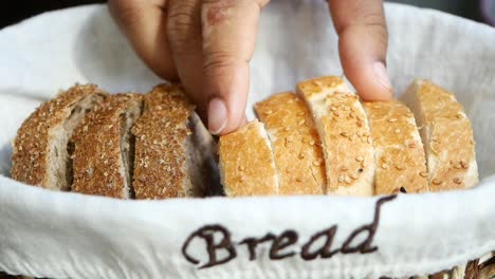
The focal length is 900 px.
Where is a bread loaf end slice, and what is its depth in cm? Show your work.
Position in the image: (443, 136)
Edge pixels: (421, 79), (461, 188)
Apparent span = sqrt((461 - 421)^2 + (188 - 79)^2) = 116 px
Real span ≈ 4.9 cm
Distance = focal length * real span / apparent span = 900 * 4.9 / 116 = 38.0 cm
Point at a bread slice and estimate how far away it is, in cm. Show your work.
Position in the image: (341, 135)
Edge pixels: (323, 77), (361, 194)
Apparent span = sqrt((361 - 323)^2 + (194 - 77)^2) = 123 px
Real span ≈ 5.1 cm
Distance = focal length * real span / apparent span = 900 * 5.1 / 123 = 37.3 cm
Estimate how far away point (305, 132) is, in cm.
38.8
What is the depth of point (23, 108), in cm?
44.2
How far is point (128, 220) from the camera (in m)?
0.312
